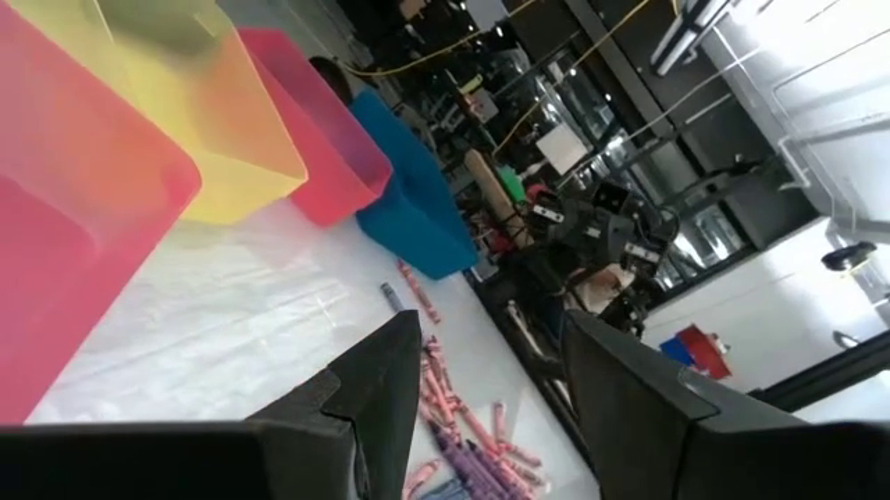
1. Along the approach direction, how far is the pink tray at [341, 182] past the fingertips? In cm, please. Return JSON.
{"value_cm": 33.7}
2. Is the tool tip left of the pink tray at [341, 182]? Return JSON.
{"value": false}
